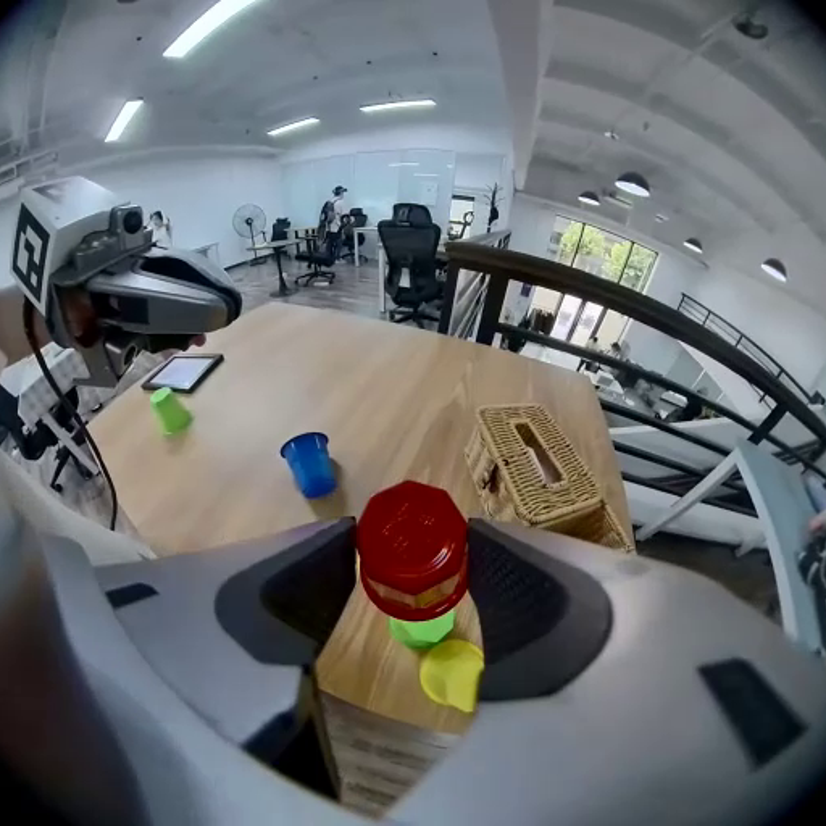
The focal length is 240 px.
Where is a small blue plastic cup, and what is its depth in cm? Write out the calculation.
Pixel: (307, 465)
Edges: (299, 435), (328, 495)
Apparent size = √((328 - 299)² + (495 - 435)²) = 67 px
True size ≈ 9.4 cm
Distance from the camera = focal length · true size / apparent size = 240 · 9.4 / 67 = 33.7 cm
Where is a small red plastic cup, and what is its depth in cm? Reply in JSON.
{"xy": [410, 541], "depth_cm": 9.5}
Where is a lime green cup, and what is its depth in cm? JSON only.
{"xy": [423, 626], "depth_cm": 17.2}
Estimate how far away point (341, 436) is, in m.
0.42
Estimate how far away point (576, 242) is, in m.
4.65
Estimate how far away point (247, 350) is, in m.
0.61
